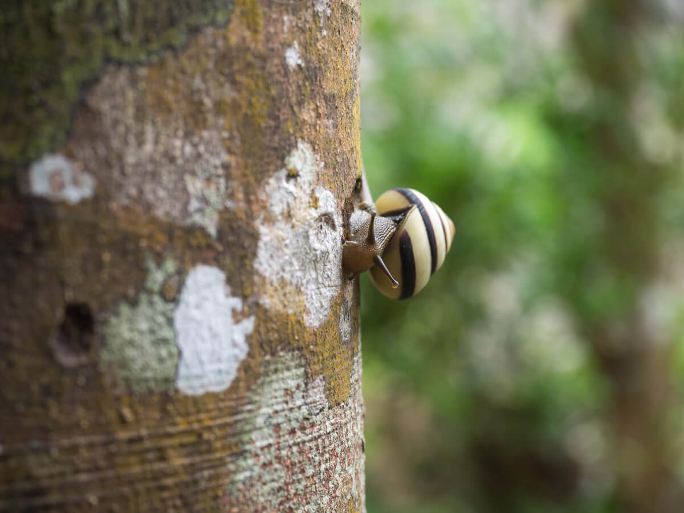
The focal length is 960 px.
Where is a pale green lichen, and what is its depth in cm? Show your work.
Pixel: (142, 336)
Edges: (131, 390), (165, 260)
Span in the image = sqrt((165 - 131)**2 + (390 - 260)**2) = 134 px
Actual span ~ 2.3 cm
Distance = focal length * actual span / span in the image = 960 * 2.3 / 134 = 16.5 cm
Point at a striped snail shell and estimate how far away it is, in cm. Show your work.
Pixel: (411, 243)
Edges: (403, 297), (419, 192)
Span in the image = sqrt((419 - 403)**2 + (297 - 192)**2) = 106 px
Actual span ~ 2.6 cm
Distance = focal length * actual span / span in the image = 960 * 2.6 / 106 = 23.5 cm
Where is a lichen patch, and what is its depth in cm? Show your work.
Pixel: (300, 239)
Edges: (300, 141), (309, 325)
Span in the image = sqrt((309 - 300)**2 + (325 - 141)**2) = 184 px
Actual span ~ 3.5 cm
Distance = focal length * actual span / span in the image = 960 * 3.5 / 184 = 18.3 cm
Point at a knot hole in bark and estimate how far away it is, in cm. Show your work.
Pixel: (74, 335)
Edges: (67, 366), (82, 303)
Span in the image = sqrt((82 - 67)**2 + (366 - 303)**2) = 65 px
Actual span ~ 1.1 cm
Distance = focal length * actual span / span in the image = 960 * 1.1 / 65 = 16.2 cm
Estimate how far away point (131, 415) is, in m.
0.16
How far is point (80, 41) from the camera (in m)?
0.16
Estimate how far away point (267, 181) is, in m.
0.17
